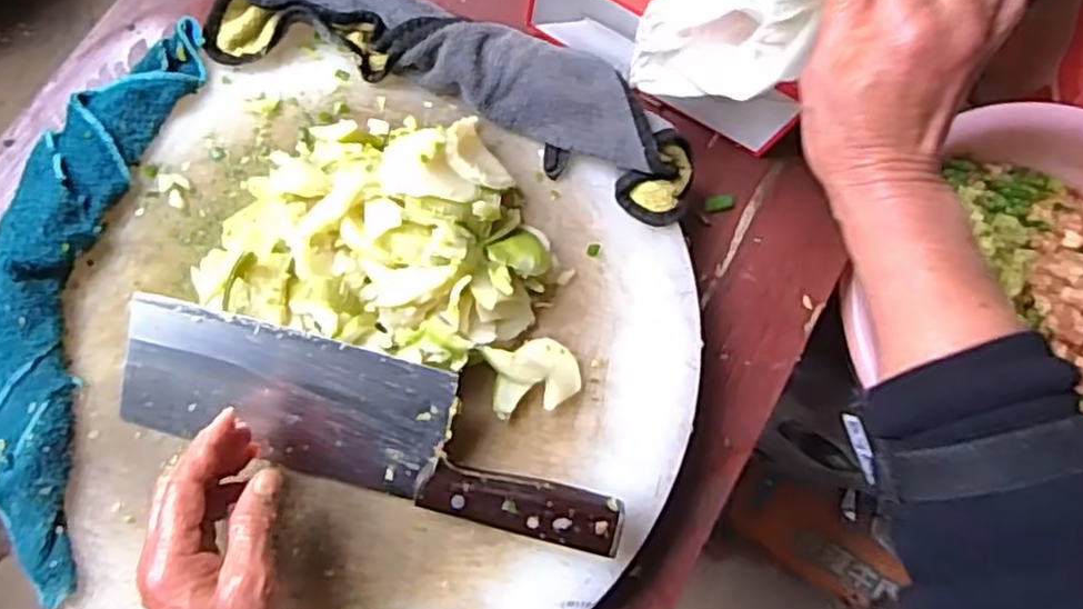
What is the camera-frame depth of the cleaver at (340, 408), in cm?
47.4
